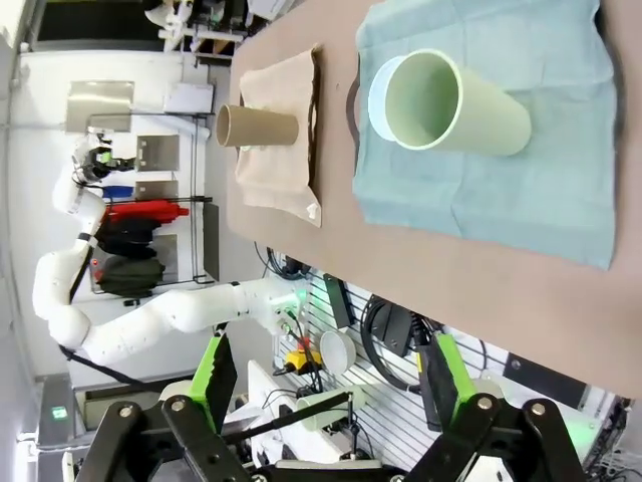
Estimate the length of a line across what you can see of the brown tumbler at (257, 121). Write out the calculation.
Physical span ~ 7.4 cm
Edges: (257, 109), (257, 145)
Apparent span = 145 - 109 = 36 px
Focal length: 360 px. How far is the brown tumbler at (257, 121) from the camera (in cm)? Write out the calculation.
Distance from the camera = focal length * physical span / apparent span = 360 * 7.4 / 36 = 74.0 cm
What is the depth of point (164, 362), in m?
4.31
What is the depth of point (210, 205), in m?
4.17
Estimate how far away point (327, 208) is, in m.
0.69
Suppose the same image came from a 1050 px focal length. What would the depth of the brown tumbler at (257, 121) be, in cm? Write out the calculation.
Distance from the camera = focal length * physical span / apparent span = 1050 * 7.4 / 36 = 215.8 cm
